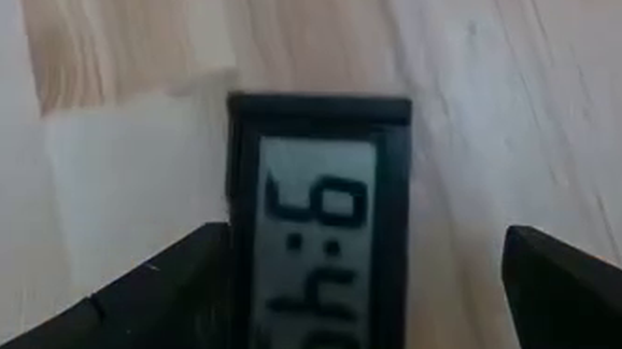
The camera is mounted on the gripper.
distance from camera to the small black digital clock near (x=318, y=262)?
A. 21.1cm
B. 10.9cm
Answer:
B
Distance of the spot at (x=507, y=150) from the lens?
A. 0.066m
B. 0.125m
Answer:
B
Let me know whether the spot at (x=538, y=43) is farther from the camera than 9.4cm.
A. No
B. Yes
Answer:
B
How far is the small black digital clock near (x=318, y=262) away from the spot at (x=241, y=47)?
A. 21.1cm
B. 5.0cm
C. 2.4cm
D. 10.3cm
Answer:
B
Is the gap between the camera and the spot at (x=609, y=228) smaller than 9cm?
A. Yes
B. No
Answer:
B
